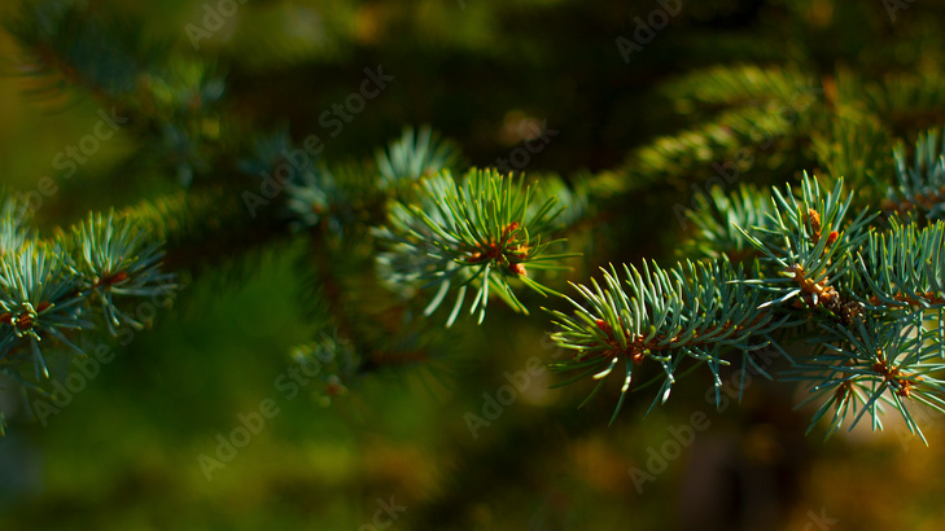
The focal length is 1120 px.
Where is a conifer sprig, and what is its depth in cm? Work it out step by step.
Position in the image: (664, 321)
Edges: (552, 332), (783, 316)
Apparent size = √((783 − 552)² + (332 − 316)²) = 232 px
Actual size ≈ 8.0 cm
Distance = focal length × actual size / apparent size = 1120 × 8.0 / 232 = 38.6 cm
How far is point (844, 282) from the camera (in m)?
0.40
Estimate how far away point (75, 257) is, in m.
0.43
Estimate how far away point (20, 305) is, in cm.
39.9
